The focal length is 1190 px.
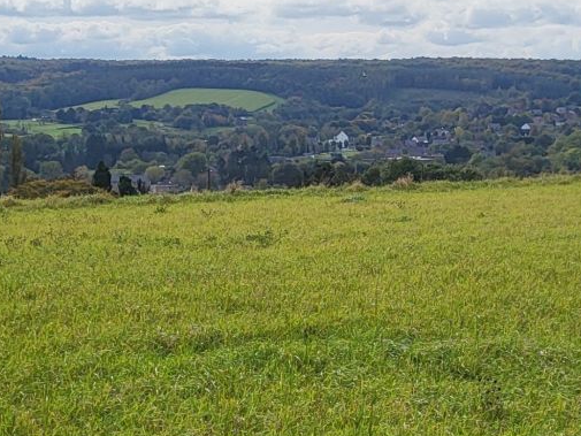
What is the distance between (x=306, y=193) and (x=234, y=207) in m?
4.18

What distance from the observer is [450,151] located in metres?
78.4

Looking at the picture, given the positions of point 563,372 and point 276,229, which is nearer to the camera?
point 563,372

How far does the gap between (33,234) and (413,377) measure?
9680 mm

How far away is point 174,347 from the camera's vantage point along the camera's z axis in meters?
7.80

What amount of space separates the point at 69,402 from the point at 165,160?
7347 cm

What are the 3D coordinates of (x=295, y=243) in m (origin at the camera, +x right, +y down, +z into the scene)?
(0.06, 0.30, 14.30)

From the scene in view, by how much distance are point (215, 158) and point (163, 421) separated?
6886 cm

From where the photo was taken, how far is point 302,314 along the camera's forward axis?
9037 millimetres

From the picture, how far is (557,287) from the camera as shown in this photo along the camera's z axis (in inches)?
414

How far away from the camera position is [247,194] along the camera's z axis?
2449 centimetres

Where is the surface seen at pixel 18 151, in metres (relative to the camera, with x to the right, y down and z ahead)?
(-9.88, -2.44, 43.86)

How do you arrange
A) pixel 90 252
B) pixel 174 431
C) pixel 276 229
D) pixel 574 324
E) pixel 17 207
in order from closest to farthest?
1. pixel 174 431
2. pixel 574 324
3. pixel 90 252
4. pixel 276 229
5. pixel 17 207

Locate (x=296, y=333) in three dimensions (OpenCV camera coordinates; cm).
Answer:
(5, 81, 840)

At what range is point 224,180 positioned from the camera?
64301mm

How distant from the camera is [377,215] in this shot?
61.0 feet

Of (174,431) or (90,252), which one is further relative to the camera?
(90,252)

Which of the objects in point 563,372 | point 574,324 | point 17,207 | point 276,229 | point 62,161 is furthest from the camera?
point 62,161

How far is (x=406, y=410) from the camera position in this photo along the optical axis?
6.36 meters

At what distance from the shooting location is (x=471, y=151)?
77270 mm

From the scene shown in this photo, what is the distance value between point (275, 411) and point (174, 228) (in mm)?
10438

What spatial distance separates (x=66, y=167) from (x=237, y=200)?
55.1 metres

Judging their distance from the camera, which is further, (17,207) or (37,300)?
(17,207)
